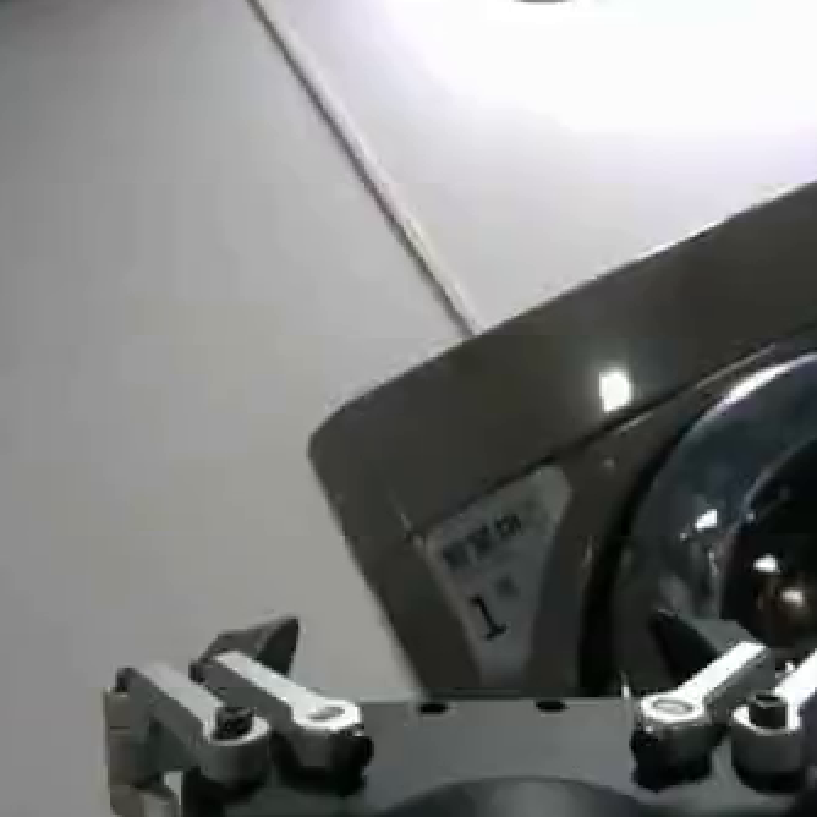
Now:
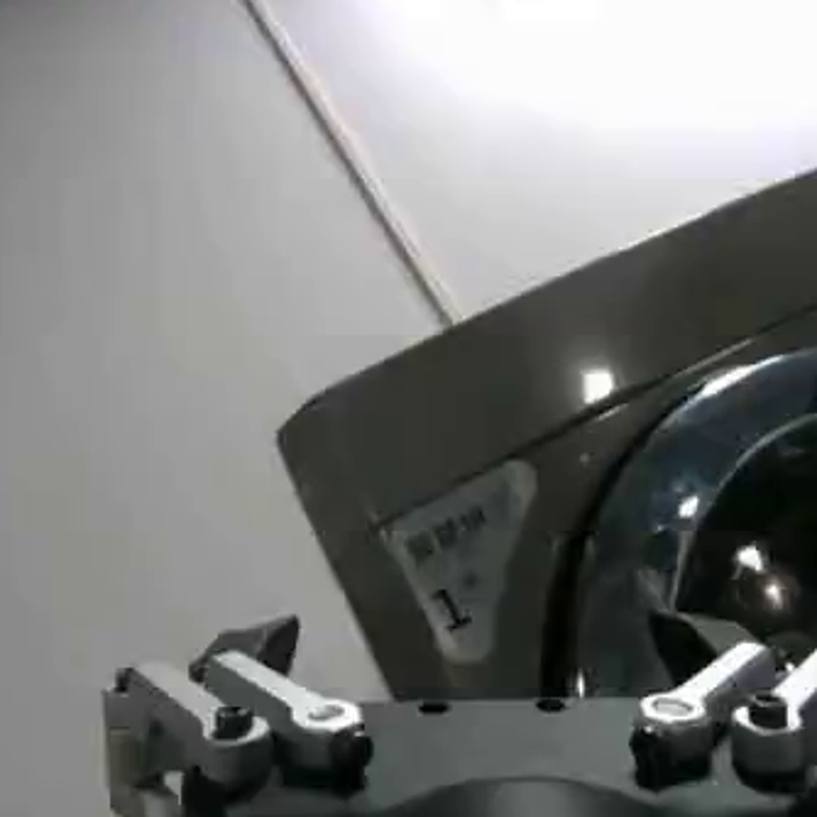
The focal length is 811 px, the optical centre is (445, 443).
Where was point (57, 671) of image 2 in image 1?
[83, 681]
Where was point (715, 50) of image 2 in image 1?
[729, 52]
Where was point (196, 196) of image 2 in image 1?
[214, 208]
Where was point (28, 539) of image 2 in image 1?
[52, 550]
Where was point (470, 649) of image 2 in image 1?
[507, 658]
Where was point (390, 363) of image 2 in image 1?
[420, 370]
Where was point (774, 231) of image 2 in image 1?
[802, 232]
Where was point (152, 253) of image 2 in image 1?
[171, 264]
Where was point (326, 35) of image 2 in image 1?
[340, 45]
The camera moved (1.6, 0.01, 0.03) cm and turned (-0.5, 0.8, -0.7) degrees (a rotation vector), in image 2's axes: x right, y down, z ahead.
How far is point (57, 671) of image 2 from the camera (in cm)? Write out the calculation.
Same point in image 1: (83, 681)
Lens distortion: small
With the camera's turn undone = (83, 681) rotated by (0.5, -0.8, 0.7) degrees = (67, 670)
Shift in x = 67 - 57 = 10 px
Pixels from centre = 67 - 445 = -378 px
Depth = (focal length × move right - pixels from centre × move ahead) / shift = (811 × 1.6 - (-378) × 0.03) / 10 = (1297.6 - (-11.34)) / 10 = 1308.94 / 10 = 130.9 cm
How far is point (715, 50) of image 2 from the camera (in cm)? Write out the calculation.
Same point in image 1: (729, 52)
Lens distortion: small
With the camera's turn undone = (729, 52) rotated by (0.5, -0.8, 0.7) degrees = (722, 49)
Shift in x = 722 - 715 = 7 px, too small to triangulate
Depth by eye ≈ 182.3 cm
